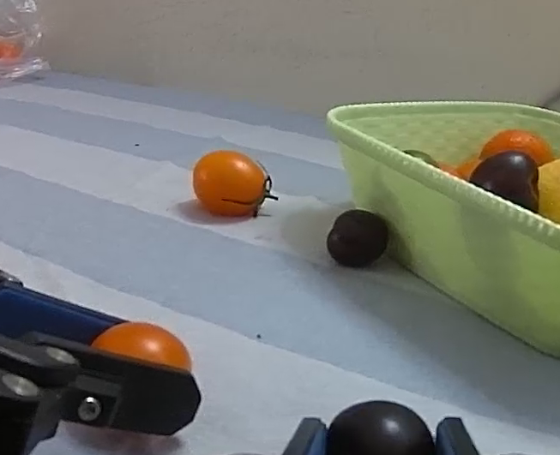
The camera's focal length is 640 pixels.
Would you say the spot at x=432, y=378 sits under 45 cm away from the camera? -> Yep.
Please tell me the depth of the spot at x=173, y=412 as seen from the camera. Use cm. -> 16 cm.
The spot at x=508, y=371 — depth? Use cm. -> 20 cm.
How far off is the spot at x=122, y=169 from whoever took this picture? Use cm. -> 36 cm.
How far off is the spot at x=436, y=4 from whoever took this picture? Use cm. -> 45 cm.
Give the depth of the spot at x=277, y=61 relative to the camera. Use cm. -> 53 cm.
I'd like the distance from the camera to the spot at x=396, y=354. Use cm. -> 21 cm.
